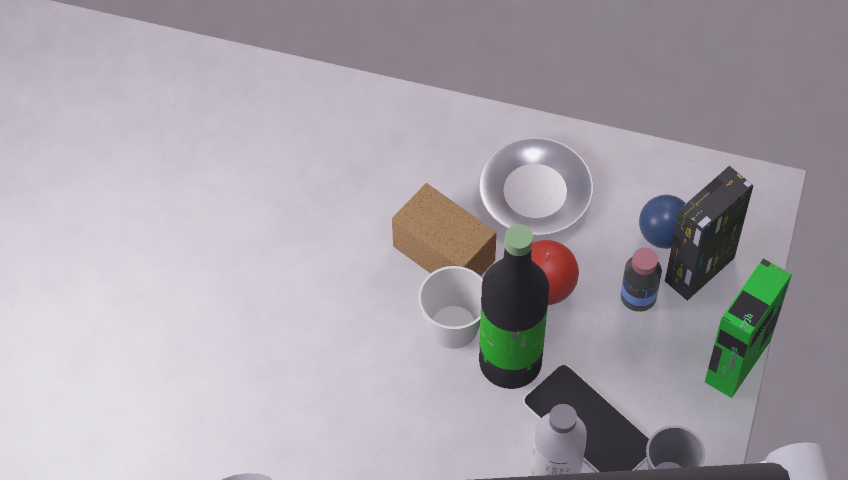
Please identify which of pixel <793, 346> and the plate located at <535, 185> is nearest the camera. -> The plate located at <535, 185>
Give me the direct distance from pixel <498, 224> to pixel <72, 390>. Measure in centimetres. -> 56 cm
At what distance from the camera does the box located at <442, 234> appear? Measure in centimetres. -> 240 cm
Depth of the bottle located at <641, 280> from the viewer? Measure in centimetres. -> 236 cm
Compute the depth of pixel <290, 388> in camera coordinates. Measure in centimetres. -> 238 cm
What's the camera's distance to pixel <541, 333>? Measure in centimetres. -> 228 cm
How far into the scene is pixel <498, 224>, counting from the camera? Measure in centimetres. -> 248 cm
